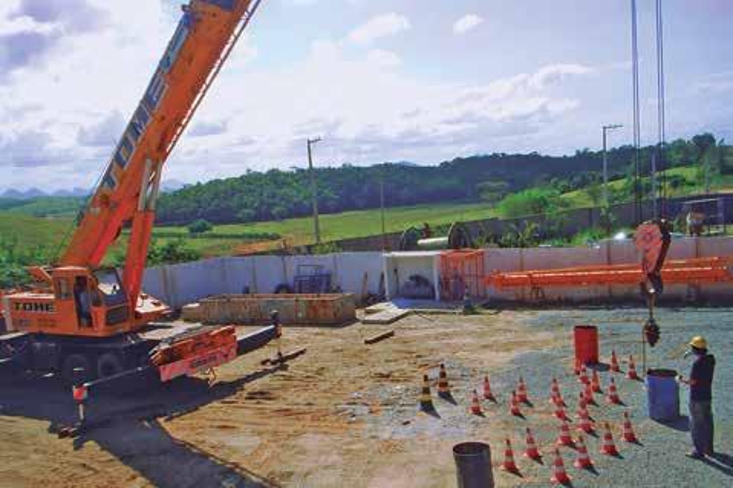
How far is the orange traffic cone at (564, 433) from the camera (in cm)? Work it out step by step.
Edges: (562, 421), (568, 446)
Real size ≈ 38.2 cm
Size in pixels = √((568 - 562)² + (446 - 421)²) = 26 px
Focal length ≈ 760 px
Depth = focal length · real size / size in pixels = 760 · 38.2 / 26 = 1116.6 cm
